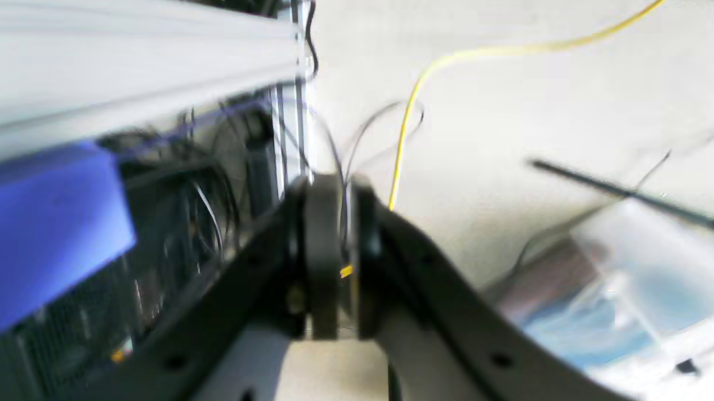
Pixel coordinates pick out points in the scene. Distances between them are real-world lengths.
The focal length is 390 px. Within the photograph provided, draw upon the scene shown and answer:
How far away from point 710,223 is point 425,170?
0.502 metres

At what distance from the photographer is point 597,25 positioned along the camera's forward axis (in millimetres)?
599

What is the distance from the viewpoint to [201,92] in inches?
10.92

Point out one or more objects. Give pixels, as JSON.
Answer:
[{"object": "yellow cable", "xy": [454, 56]}, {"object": "clear bin", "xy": [655, 287]}]

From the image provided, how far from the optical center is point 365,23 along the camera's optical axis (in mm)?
609

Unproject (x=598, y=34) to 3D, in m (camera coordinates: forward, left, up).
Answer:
(0.603, -0.353, 0.243)

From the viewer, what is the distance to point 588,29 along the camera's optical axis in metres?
0.601

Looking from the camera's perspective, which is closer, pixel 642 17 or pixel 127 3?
pixel 127 3

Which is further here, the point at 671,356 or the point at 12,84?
the point at 671,356

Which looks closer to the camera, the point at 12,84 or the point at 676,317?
the point at 12,84

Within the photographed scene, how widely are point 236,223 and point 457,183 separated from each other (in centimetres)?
41.1

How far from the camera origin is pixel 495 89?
0.638 metres

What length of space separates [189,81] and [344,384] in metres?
0.787

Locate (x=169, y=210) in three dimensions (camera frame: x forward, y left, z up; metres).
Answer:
(0.582, 0.284, -0.016)

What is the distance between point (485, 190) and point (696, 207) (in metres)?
0.359

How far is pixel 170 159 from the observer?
65.1 centimetres

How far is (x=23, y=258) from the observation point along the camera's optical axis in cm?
12.3

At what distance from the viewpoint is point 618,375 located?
53.5cm
